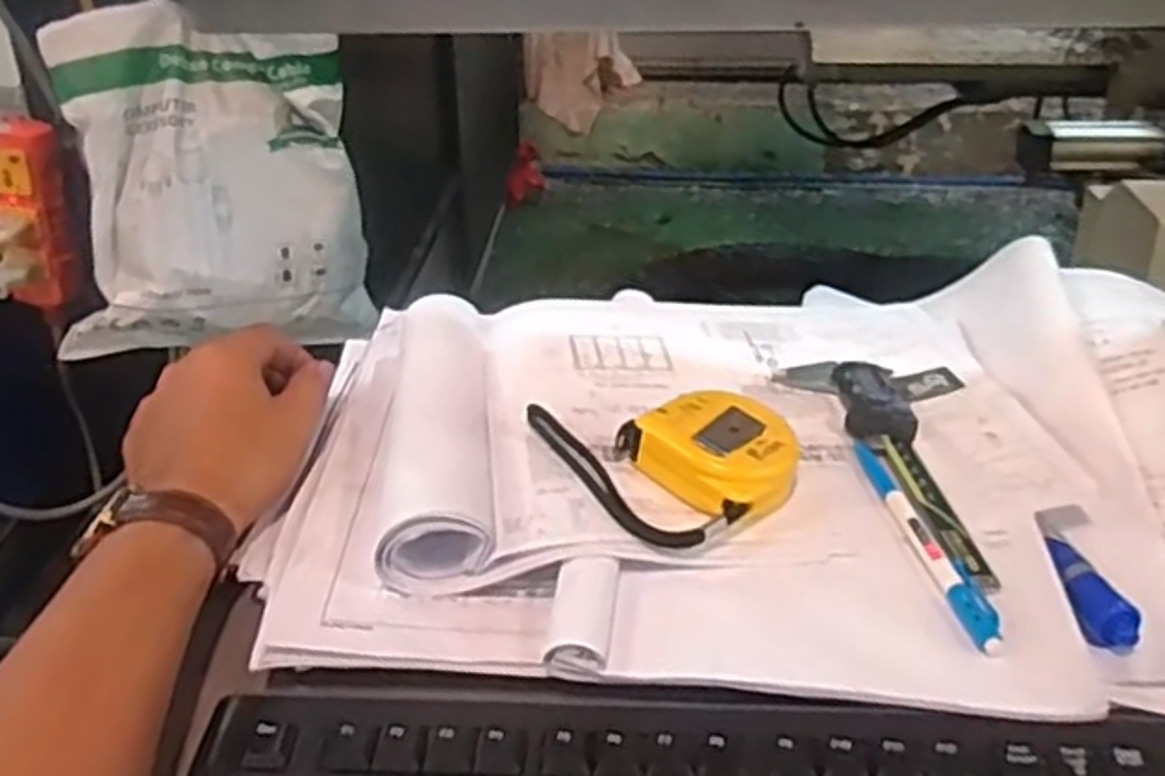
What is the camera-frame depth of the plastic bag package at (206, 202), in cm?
76.7
